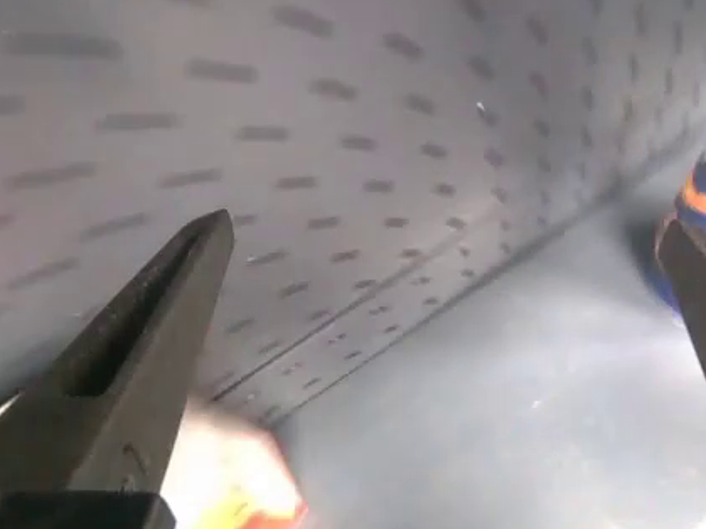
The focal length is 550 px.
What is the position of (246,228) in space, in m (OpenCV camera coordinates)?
(-0.033, -0.012, 0.180)

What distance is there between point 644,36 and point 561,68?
4.7 cm

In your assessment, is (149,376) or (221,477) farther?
(221,477)

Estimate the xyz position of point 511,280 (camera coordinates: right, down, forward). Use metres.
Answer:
(0.086, 0.009, 0.293)

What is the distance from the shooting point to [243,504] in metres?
0.214

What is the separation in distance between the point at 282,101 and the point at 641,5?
0.484ft

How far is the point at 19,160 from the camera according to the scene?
0.131m

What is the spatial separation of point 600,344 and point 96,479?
0.247m

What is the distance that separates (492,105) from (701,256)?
11.1 centimetres

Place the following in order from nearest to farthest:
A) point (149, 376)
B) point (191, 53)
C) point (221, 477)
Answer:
point (149, 376) → point (191, 53) → point (221, 477)

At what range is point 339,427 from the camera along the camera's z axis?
0.280 metres

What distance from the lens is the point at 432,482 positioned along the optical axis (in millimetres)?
257

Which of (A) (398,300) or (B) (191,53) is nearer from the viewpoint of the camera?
(B) (191,53)

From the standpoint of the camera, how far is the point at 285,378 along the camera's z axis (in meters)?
0.258

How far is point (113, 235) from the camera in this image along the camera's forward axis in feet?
0.517

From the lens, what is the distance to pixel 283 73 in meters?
0.147

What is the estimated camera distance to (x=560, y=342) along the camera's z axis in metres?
0.271

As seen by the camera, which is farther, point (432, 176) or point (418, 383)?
point (418, 383)

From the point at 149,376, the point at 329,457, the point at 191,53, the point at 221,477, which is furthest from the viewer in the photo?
the point at 329,457

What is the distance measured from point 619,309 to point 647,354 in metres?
0.027

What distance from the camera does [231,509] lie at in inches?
8.20

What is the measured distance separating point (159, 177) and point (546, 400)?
0.661 feet

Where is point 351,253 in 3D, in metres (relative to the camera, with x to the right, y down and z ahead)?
(0.000, -0.004, 0.216)
